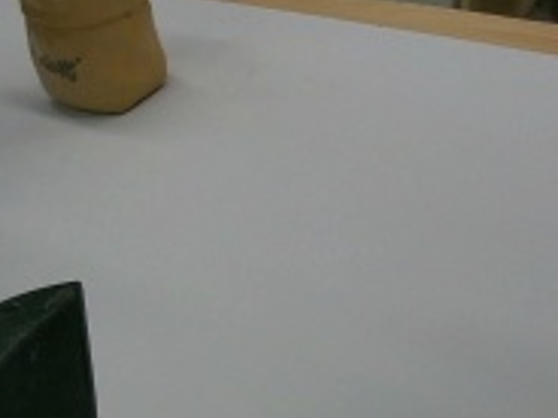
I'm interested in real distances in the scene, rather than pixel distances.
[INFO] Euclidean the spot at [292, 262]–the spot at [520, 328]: 4.1 inches
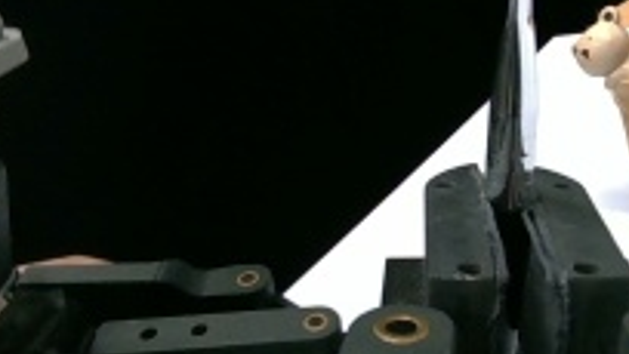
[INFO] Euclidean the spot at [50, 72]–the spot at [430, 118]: 25.5 inches
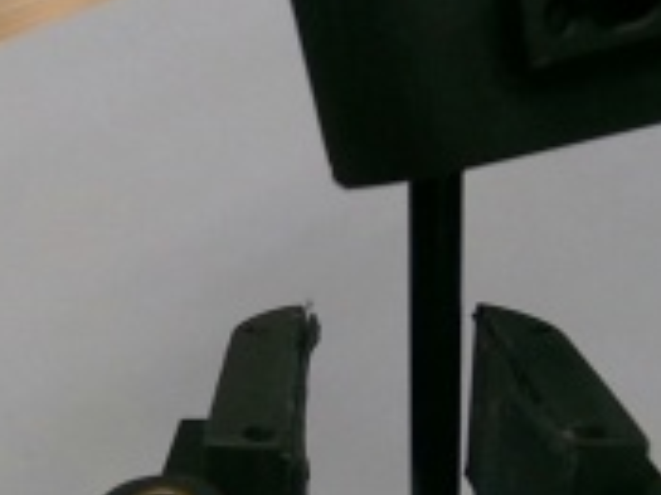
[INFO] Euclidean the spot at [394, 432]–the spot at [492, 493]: 6.0 inches
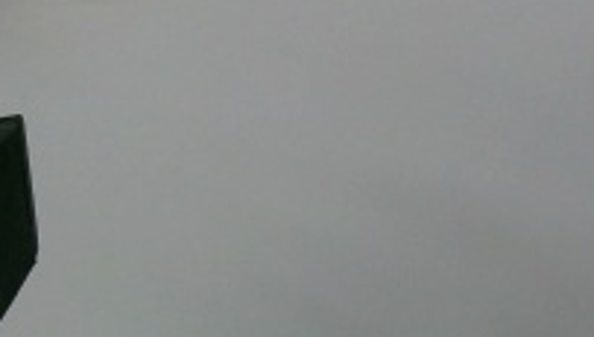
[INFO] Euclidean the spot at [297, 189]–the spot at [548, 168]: 4.1 inches
